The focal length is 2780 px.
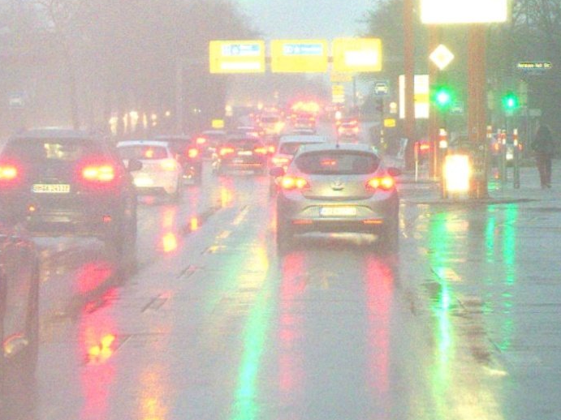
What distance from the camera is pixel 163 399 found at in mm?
13705

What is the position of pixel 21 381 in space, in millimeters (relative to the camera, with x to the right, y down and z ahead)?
(-1280, 843, 13832)

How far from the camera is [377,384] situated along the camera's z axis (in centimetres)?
6532

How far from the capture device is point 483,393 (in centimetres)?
6525

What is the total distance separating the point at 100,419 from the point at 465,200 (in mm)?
51692

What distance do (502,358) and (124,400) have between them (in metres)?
51.8

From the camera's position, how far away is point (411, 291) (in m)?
65.4

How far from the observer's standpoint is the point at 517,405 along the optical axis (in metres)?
65.2

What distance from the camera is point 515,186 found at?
65173 millimetres

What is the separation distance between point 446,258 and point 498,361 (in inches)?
107

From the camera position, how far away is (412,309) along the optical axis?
65.3 meters

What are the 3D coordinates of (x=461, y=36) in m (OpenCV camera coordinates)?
(4.26, -4.04, 65.18)

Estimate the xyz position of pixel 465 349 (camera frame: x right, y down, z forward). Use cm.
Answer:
(435, 327, 6535)

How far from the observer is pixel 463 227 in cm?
6530

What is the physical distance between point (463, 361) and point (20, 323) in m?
52.0

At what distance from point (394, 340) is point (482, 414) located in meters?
2.70

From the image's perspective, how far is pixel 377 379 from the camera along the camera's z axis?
215 feet
